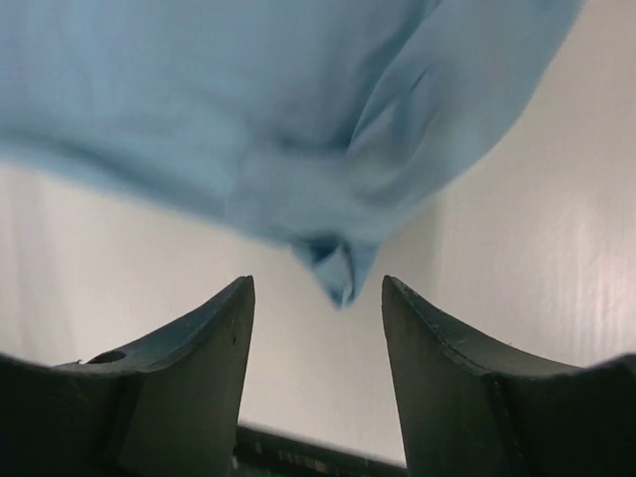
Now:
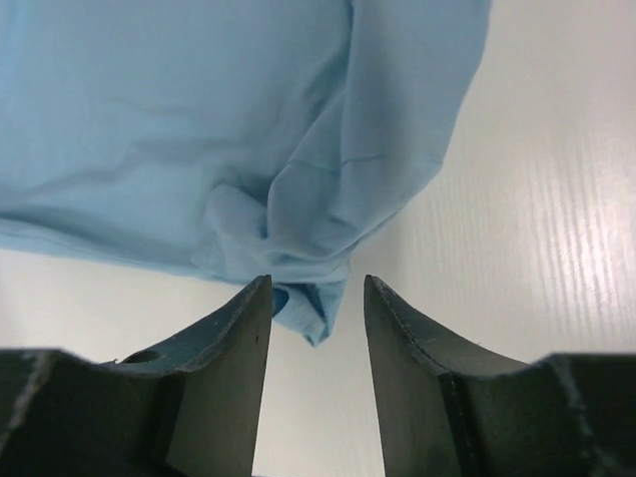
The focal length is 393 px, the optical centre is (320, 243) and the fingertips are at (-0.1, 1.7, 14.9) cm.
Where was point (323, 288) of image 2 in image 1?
[354, 253]
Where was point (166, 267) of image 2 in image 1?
[201, 214]
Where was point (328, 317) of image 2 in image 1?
[357, 280]
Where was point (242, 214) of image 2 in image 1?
[278, 172]
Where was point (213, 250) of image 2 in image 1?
[245, 205]
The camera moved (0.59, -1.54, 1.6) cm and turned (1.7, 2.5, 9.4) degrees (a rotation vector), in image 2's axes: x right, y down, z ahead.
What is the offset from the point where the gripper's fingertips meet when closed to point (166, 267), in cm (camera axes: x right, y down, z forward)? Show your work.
In image 1: (201, 214)
Lens distortion: small
With the camera's turn undone = (201, 214) rotated by (-1.7, -2.5, -9.4) degrees = (180, 247)
Parallax in y = 247 - 267 = -20 px
Pixels from centre = 247 - 243 = 4 px
Depth = (focal length · move down - pixels from centre · move ahead) / parallax = (393 · (-1.54) - 4 · 1.6) / (-20) = (-605.22 - 6.4) / (-20) = -611.62 / (-20) = 30.6 cm
Right of the camera = (x - centre x) · depth / focal length = (166 - 320) · 30.6 / 393 = -12.0 cm
Down from the camera = (y - centre y) · depth / focal length = (267 - 243) · 30.6 / 393 = 1.9 cm
From the fingertips = (right, down, depth) - fingertips = (-12.0, 1.9, 30.6) - (-0.1, 1.7, 14.9) = (-11.9, 0.2, 15.7) cm
Would the fingertips close on that exact spot? no
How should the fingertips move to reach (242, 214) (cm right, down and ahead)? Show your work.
In image 1: (278, 172)
Lens distortion: small
With the camera's turn undone = (278, 172) rotated by (-1.7, -2.5, -9.4) degrees = (251, 193)
Parallax in y = 193 - 214 = -21 px
Pixels from centre = 193 - 243 = -50 px
Depth = (focal length · move down - pixels from centre · move ahead) / parallax = (393 · (-1.54) - (-50) · 1.6) / (-21) = (-605.22 - (-80)) / (-21) = -525.22 / (-21) = 25.0 cm
Right of the camera = (x - centre x) · depth / focal length = (242 - 320) · 25.0 / 393 = -5.0 cm
Down from the camera = (y - centre y) · depth / focal length = (214 - 243) · 25.0 / 393 = -1.8 cm
From the fingertips = (right, down, depth) - fingertips = (-5.0, -1.8, 25.0) - (-0.1, 1.7, 14.9) = (-4.9, -3.5, 10.1) cm
Would the fingertips close on that exact spot? no
